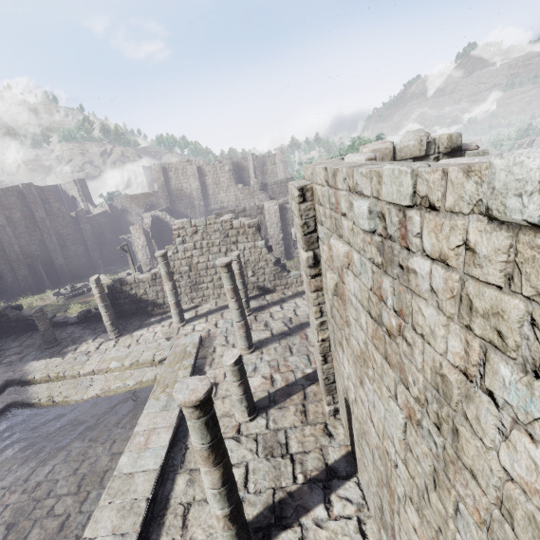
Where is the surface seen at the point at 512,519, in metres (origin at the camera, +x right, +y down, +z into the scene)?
(1.65, 1.70, 2.02)

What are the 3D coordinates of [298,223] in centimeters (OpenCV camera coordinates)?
(66, -106, 709)

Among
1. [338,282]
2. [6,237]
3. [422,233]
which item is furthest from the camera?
[6,237]

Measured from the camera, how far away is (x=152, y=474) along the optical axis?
728 cm

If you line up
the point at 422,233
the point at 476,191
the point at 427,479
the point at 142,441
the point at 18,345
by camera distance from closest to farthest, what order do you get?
the point at 476,191, the point at 422,233, the point at 427,479, the point at 142,441, the point at 18,345

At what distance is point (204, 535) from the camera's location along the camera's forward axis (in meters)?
6.16

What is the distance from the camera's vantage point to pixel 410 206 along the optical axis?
110 inches

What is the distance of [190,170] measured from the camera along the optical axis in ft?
149

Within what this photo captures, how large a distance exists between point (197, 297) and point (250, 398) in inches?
399

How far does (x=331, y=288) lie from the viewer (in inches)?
236

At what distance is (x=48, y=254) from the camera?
3779 centimetres

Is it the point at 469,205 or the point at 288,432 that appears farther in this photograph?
the point at 288,432

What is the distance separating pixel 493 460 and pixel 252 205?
1083 inches

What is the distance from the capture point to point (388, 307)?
3.67 meters

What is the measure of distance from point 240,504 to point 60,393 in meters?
10.4

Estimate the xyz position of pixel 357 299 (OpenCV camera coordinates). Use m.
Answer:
(1.39, 0.48, 4.83)

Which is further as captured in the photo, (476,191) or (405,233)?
(405,233)

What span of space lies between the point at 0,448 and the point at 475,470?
44.1 ft

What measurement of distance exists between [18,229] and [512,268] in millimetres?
45284

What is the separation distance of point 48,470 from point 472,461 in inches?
434

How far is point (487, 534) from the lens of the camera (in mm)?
2331

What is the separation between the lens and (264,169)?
55.6 metres

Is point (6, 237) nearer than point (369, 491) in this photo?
No
